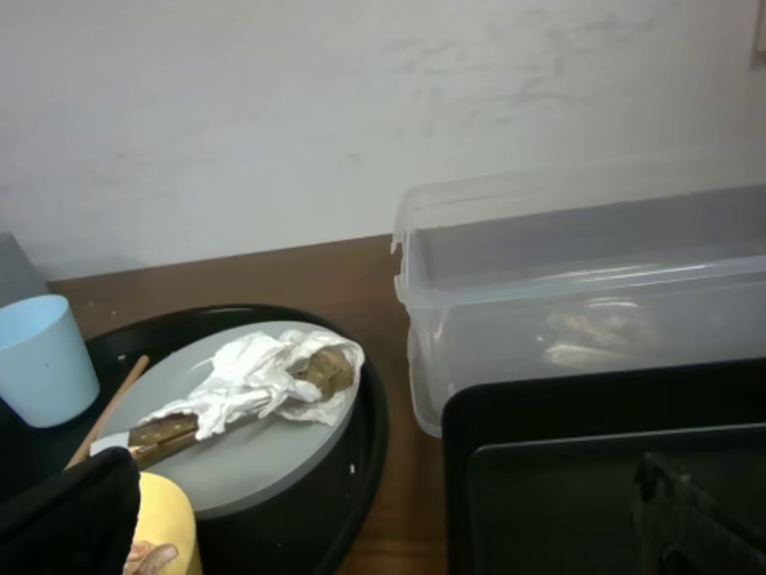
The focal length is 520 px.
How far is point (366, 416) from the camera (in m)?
0.345
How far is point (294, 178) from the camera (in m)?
0.607
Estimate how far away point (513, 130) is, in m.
0.564
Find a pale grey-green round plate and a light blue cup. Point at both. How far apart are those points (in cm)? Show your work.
Pale grey-green round plate: at (249, 462), depth ≈ 33.5 cm
Light blue cup: at (23, 344), depth ≈ 35.9 cm
Gap across the image ≈ 18.1 cm
Depth gap = 35.9 - 33.5 = 2.4 cm
Straight-line distance = sqrt(gap across the image^2 + depth gap^2) = sqrt(18.1^2 + 2.4^2) = 18.3 cm
